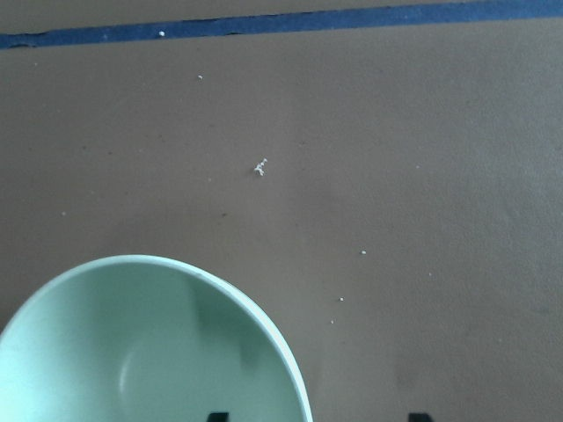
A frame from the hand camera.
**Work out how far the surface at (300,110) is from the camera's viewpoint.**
about 0.205 metres

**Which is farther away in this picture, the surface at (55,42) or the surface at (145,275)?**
the surface at (55,42)

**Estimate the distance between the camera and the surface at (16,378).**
about 0.166 metres

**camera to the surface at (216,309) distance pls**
about 0.188 metres

